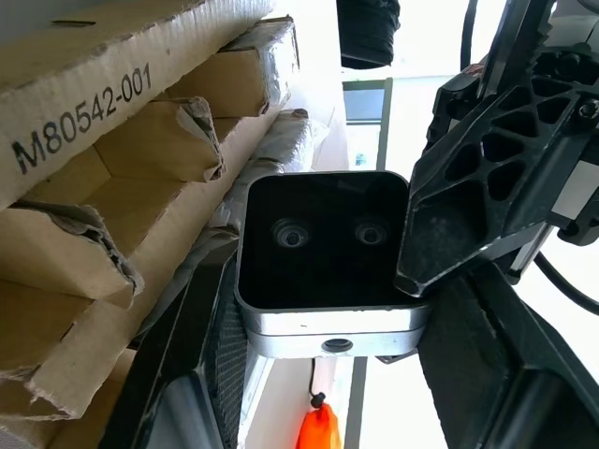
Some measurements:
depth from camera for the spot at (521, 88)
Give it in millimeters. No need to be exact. about 93mm
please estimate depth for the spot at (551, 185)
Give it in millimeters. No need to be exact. about 77mm
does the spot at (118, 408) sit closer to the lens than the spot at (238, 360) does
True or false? true
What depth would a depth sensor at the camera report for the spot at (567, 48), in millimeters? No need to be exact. about 98mm
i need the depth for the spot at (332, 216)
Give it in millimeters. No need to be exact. about 93mm
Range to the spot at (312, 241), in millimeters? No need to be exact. about 89mm
